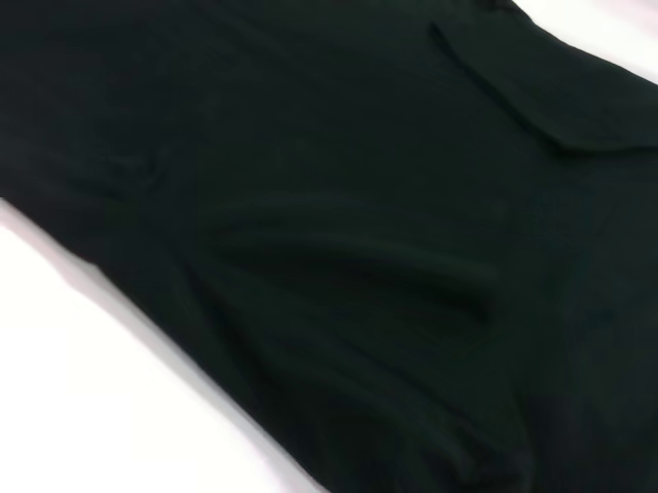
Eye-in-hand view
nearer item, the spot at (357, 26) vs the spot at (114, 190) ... spot at (114, 190)
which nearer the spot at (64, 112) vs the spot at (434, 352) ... spot at (434, 352)
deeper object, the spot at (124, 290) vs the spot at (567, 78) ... spot at (567, 78)
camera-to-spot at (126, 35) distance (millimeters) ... 401
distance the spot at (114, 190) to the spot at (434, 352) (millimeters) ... 166
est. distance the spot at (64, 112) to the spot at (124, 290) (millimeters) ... 129
